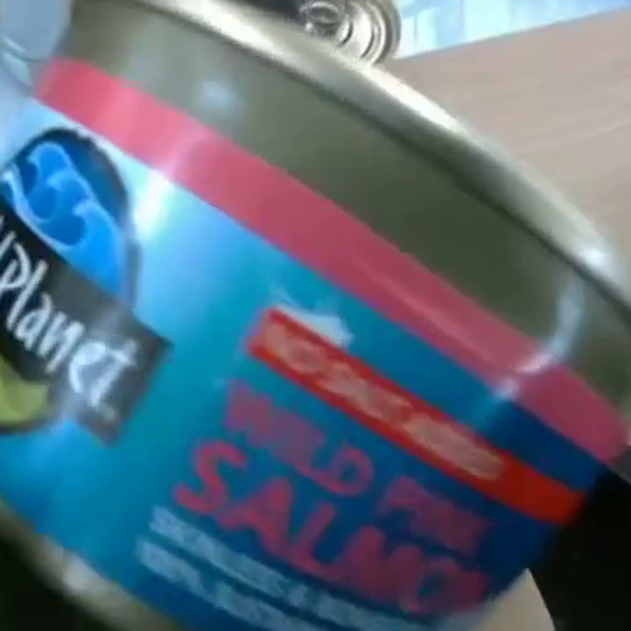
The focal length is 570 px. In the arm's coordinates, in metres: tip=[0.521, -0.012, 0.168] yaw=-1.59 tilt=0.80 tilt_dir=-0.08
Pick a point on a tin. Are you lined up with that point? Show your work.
Tin: at (297, 358)
Going straight down, the gripper lands at: (352, 415)
Error right in the image ≈ -0.014 m
Error up in the image ≈ -0.011 m, ignoring height (the point only appears above the landing spot because of the viewpoint)
Image right, in the arm's axes = (cos(yaw), sin(yaw)) = (cos(-1.59), sin(-1.59)) = (-0.019, -1.000)
Image up, in the arm's axes = (-sin(yaw), cos(yaw)) = (1.000, -0.019)
Move = error right × image right + error up × image up = -0.014 × (-0.019, -1.000) + (-0.011) × (1.000, -0.019) = (-0.011, 0.014) m
Goal = tip + move = (0.521, -0.012) + (-0.011, 0.014) = (0.510, 0.002) m
Length of the move = √((-0.011)² + 0.014²) = 0.018 m
Lined up (within 0.02 m)? 0.018 < 0.02, so yes
